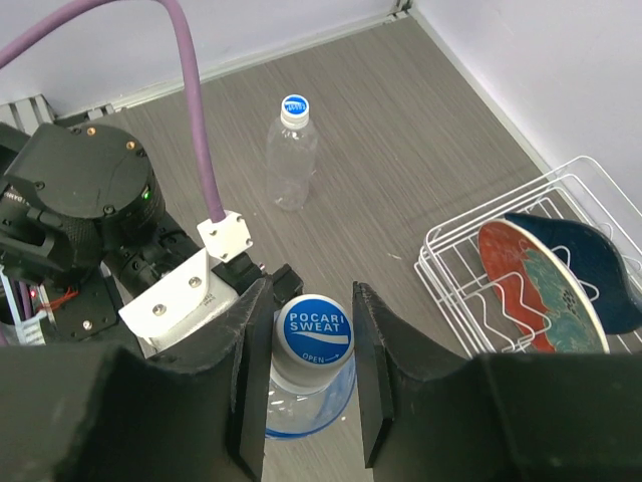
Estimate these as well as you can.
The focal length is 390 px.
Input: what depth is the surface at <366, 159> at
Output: It's about 65.7 cm away.
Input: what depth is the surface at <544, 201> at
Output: It's about 65.4 cm away.
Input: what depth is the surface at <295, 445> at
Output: It's about 48.6 cm away.
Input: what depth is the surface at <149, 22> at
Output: It's about 61.9 cm away.
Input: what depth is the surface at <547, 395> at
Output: It's about 3.2 cm away.
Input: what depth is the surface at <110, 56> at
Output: It's about 63.4 cm away.
